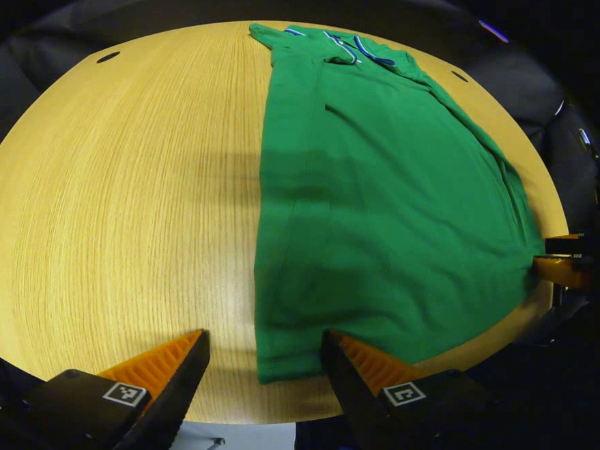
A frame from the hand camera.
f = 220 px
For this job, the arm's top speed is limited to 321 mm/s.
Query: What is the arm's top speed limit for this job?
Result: 321 mm/s
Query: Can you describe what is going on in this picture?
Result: A green shirt with blue and white striped trim is laid out on a pale, wood-grained tabletop. The black and orange fingers of a gripper reach in from the bottom edge, and another orange and black gripper is at the right by the edge of the shirt. The area around the table is mostly dark.
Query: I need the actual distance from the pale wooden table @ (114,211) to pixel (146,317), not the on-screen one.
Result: Around 8.8 centimeters
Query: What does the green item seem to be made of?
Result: Soft fabric
